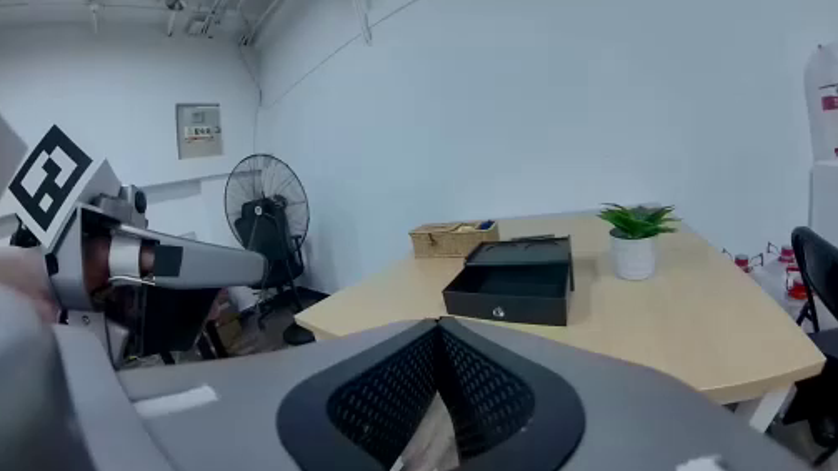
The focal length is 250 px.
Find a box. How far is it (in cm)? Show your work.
Location: (458, 237)
Edges: (412, 242), (499, 237)
Apparent span = sqrt((499 - 412)^2 + (242 - 237)^2) = 87 px
Real span ≈ 30.2 cm
Distance = focal length * real span / apparent span = 250 * 30.2 / 87 = 86.8 cm
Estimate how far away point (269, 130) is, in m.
2.29
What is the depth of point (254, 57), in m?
2.22
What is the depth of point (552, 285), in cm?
50.4
